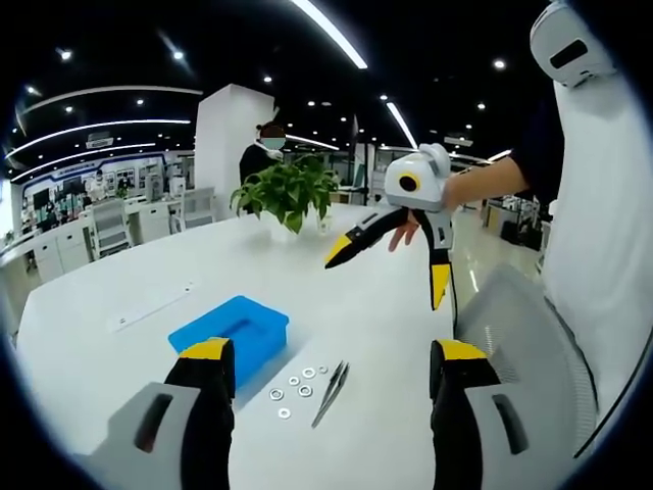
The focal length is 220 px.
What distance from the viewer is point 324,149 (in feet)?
17.931

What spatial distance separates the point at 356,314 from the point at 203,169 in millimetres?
3600

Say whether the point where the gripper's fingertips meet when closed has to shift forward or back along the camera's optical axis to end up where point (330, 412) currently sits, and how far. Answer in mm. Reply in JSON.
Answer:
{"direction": "forward", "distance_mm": 93}

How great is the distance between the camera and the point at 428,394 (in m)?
0.225

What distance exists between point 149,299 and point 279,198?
1.698ft

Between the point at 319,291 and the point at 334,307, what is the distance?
0.239 ft

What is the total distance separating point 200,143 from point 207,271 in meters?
3.507

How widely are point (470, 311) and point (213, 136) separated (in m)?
3.684

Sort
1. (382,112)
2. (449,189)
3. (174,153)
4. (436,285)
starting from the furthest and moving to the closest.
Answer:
(174,153)
(382,112)
(449,189)
(436,285)

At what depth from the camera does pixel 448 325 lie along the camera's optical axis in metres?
0.372

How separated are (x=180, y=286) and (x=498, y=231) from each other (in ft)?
19.260

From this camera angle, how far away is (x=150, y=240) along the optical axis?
1.883 meters

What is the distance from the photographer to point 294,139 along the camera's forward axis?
5.039 metres

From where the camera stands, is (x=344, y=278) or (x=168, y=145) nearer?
(x=344, y=278)

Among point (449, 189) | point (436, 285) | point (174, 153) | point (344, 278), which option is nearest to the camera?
point (436, 285)

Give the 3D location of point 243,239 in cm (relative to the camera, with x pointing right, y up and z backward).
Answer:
(-36.7, 2.7, -85.1)

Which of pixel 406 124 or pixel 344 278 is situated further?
pixel 406 124

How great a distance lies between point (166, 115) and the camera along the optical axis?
3.030 meters

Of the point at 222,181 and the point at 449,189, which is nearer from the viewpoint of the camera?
the point at 449,189

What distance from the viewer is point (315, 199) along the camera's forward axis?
74.0 centimetres

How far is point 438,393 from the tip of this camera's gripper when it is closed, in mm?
64

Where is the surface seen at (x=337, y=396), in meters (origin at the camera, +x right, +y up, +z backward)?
(0.008, -0.199, -0.234)

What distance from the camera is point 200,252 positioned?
68.2 cm

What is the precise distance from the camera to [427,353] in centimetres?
30.4

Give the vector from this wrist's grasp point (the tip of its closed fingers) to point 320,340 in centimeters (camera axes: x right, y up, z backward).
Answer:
(-2.1, -10.3, -22.7)

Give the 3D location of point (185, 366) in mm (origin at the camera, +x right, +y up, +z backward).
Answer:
(-63, -52, -66)

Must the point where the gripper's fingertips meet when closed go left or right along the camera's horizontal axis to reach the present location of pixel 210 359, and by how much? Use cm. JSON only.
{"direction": "left", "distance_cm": 5.7}
